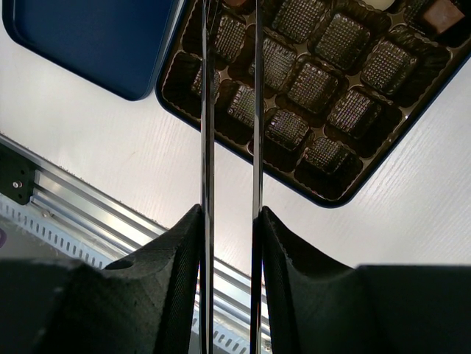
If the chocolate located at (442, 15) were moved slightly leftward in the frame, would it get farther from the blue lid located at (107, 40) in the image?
no

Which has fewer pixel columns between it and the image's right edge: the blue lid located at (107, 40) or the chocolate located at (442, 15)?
the chocolate

